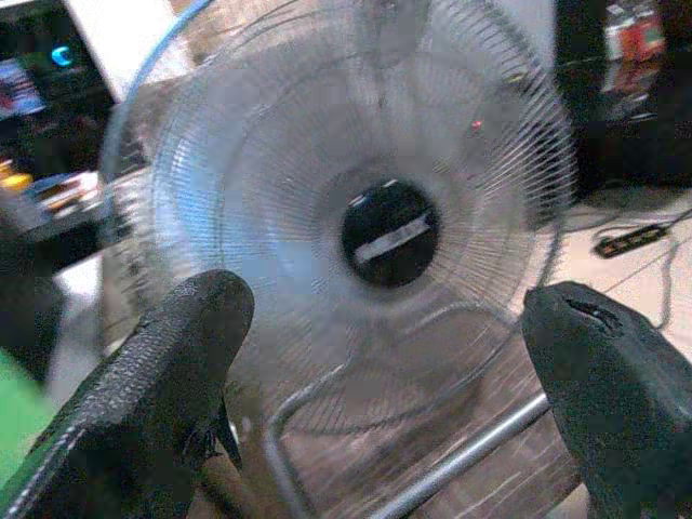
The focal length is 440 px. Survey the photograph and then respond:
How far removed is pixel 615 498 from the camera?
0.07m

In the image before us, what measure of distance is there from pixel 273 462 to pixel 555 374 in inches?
21.10

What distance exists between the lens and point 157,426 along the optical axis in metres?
0.06

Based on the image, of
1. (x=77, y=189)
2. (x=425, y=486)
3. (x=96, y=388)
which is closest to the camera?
(x=96, y=388)

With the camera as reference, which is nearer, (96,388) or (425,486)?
(96,388)

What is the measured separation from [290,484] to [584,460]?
52.1 cm

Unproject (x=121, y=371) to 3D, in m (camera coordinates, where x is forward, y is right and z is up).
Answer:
(0.062, -0.033, -0.016)

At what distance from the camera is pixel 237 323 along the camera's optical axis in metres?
0.10

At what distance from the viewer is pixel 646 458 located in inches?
2.50

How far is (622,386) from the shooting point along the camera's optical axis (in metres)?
0.07

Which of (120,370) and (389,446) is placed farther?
(389,446)

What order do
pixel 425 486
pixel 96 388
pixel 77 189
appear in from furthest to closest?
1. pixel 77 189
2. pixel 425 486
3. pixel 96 388

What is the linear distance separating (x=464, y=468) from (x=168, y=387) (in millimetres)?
497

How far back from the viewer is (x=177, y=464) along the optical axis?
0.220 ft

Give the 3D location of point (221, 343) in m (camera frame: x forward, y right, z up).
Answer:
(0.085, -0.025, -0.016)

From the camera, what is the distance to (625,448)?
0.07 metres

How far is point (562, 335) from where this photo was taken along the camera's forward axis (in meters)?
0.09

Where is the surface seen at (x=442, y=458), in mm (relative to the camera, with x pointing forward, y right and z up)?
(501, 102, -227)

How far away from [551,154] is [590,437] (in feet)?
1.13

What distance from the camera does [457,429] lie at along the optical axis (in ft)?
1.77

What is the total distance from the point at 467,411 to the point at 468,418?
0.01 m

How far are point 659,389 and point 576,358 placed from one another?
1.7cm

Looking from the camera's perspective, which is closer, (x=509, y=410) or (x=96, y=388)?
(x=96, y=388)
